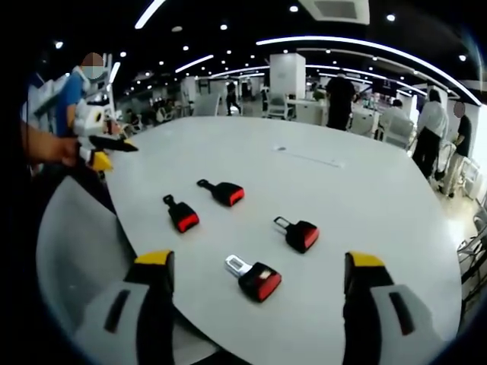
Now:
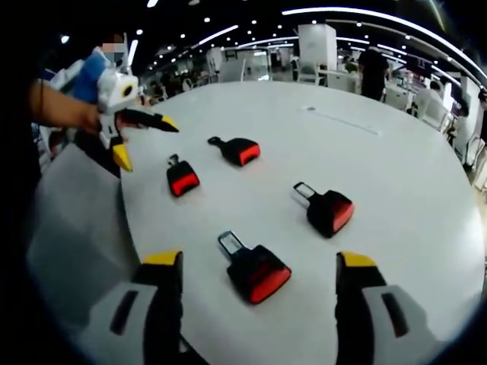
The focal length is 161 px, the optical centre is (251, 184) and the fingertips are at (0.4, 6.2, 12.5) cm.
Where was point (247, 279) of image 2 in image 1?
[254, 283]
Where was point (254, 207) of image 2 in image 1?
[246, 237]
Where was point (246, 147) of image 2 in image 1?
[233, 191]
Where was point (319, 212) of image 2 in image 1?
[294, 236]
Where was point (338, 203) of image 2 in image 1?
[307, 229]
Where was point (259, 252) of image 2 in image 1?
[258, 266]
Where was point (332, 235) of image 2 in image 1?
[305, 251]
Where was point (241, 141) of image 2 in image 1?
[228, 185]
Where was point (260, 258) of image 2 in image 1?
[260, 269]
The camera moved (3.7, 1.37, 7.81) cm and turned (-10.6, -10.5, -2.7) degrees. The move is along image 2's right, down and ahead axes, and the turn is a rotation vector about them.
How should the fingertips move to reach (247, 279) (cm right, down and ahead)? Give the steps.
Same point in image 1: (254, 283)
Lens distortion: large, but it mostly cancels out here
Without the rotation = (254, 283) rotated by (10.6, 10.5, 2.7) degrees = (279, 248)
Parallax in x = 279 − 247 = 32 px
Pixels from centre = 279 − 251 = 28 px
Depth = (focal length × move right − pixels from centre × move ahead) / parallax = (161 × 3.7 − 28 × 7.81) / 32 = (595.7 − 218.68) / 32 = 377.02 / 32 = 11.8 cm
Right of the camera ≈ -0.3 cm
Down from the camera ≈ 7.9 cm
From the fingertips = (right, down, depth) − fingertips = (-0.3, 7.9, 11.8) − (0.4, 6.2, 12.5) = (-0.7, 1.7, -0.7) cm
Between the fingers? maybe
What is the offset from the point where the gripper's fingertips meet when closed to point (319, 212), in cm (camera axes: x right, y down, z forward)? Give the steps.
Same point in image 1: (294, 236)
Lens distortion: small
Without the rotation = (294, 236) rotated by (10.6, 10.5, 2.7) degrees = (323, 210)
Parallax in x = 323 − 319 = 4 px, too small to triangulate
Depth ≈ 17.4 cm
Right of the camera ≈ 8.0 cm
Down from the camera ≈ 3.3 cm
From the fingertips = (right, down, depth) − fingertips = (8.0, 3.3, 17.4) − (0.4, 6.2, 12.5) = (7.6, -2.9, 4.9) cm
Between the fingers? no
